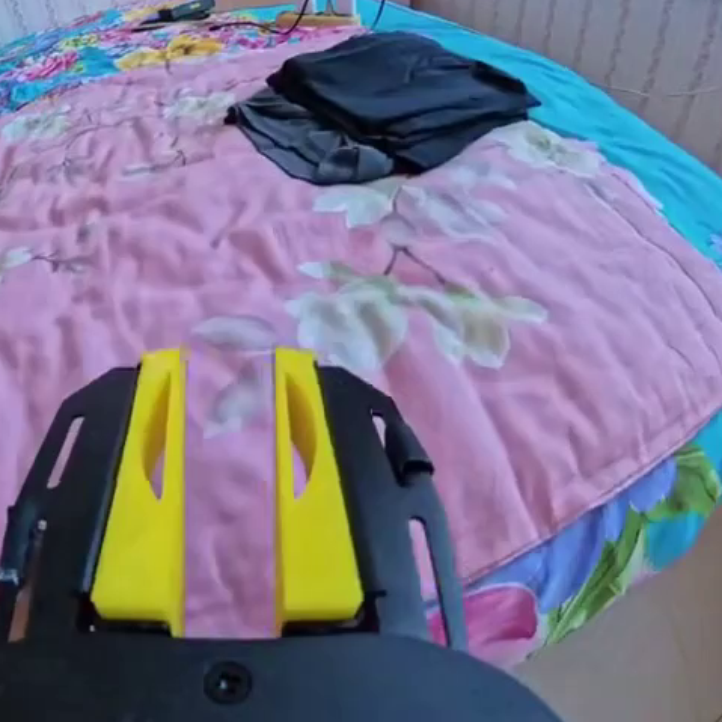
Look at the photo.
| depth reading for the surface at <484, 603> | 22 cm |
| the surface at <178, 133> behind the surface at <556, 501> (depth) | 22 cm |
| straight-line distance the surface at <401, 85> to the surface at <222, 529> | 57 cm |
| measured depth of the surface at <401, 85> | 52 cm |
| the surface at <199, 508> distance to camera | 21 cm |
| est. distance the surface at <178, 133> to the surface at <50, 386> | 38 cm |
